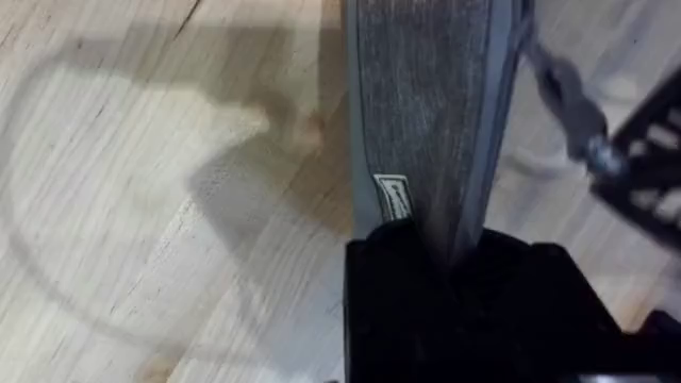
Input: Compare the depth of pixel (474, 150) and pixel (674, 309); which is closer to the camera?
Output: pixel (474, 150)
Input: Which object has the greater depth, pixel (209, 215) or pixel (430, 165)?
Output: pixel (209, 215)
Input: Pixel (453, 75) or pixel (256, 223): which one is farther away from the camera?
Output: pixel (256, 223)
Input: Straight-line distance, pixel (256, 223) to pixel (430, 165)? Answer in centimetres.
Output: 11.0
